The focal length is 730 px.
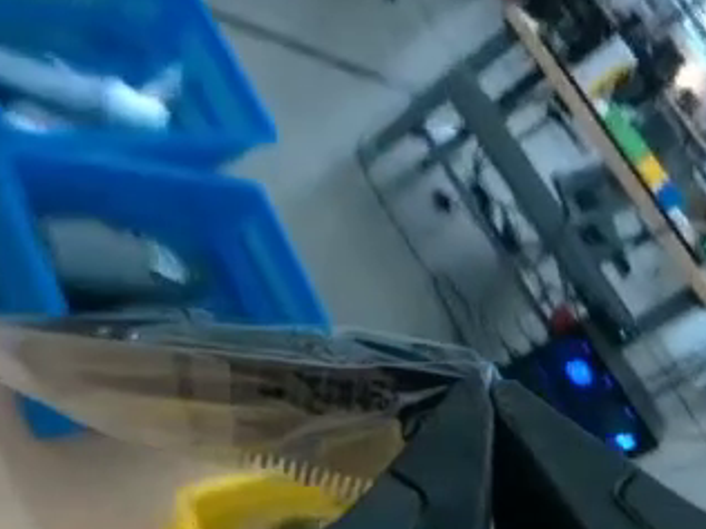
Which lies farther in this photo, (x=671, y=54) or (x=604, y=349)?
(x=671, y=54)

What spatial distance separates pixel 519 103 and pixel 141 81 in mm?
2600

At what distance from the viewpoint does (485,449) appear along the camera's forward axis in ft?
0.256

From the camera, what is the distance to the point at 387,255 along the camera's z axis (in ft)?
8.631

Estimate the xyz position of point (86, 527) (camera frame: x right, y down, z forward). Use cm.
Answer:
(-10.2, 10.2, 28.4)

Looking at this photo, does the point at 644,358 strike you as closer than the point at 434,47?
Yes

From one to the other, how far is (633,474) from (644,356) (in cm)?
291.7

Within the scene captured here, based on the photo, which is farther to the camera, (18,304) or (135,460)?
(135,460)

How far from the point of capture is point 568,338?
2283mm

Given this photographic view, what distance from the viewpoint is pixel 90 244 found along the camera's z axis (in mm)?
313

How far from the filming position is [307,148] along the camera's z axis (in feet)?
8.718

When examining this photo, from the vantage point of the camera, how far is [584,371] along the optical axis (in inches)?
88.85

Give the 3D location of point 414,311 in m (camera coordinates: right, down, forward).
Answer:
(0.220, 0.165, 2.518)

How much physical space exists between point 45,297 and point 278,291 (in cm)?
14.3

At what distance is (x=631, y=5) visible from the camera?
312.2 centimetres

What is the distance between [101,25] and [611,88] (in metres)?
2.606

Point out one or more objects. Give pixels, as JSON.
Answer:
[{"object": "flat silvery-dark packet", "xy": [220, 376]}]

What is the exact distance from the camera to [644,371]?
2.638 meters
